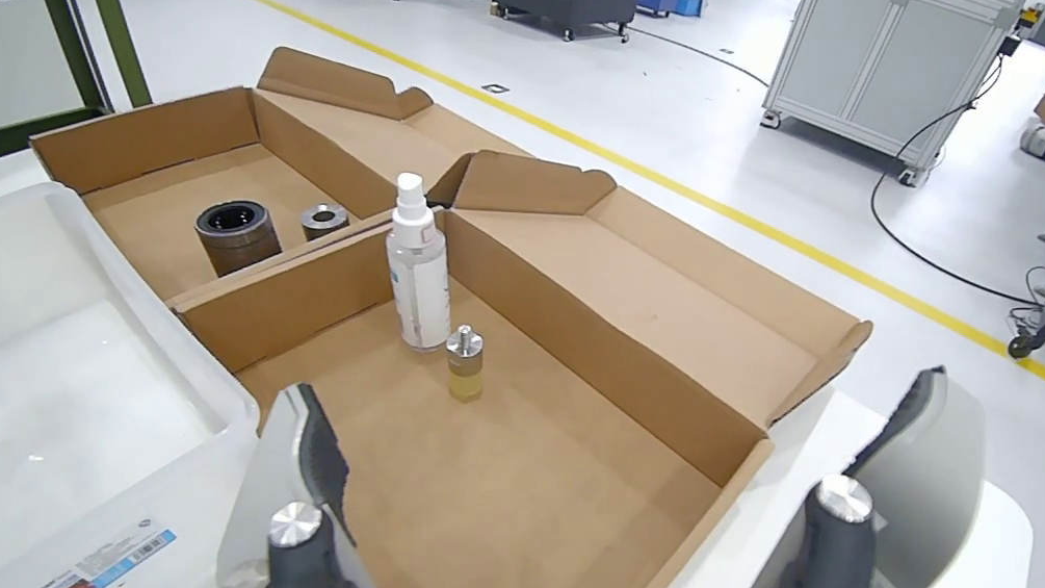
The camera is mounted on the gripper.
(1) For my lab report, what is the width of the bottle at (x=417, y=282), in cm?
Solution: Approximately 4.2 cm.
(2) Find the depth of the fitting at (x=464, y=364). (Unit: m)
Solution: Approximately 0.356 m.
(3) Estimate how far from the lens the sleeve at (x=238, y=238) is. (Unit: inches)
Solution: Approximately 14.5 in.
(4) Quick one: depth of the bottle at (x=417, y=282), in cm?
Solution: Approximately 35.9 cm.
